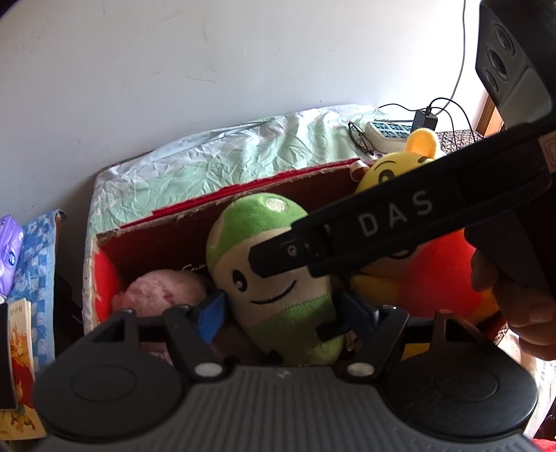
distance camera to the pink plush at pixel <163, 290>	140mm.
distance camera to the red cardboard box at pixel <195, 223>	188mm.
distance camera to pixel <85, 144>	399mm.
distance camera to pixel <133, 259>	182mm.
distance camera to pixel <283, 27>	439mm.
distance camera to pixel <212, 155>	470mm.
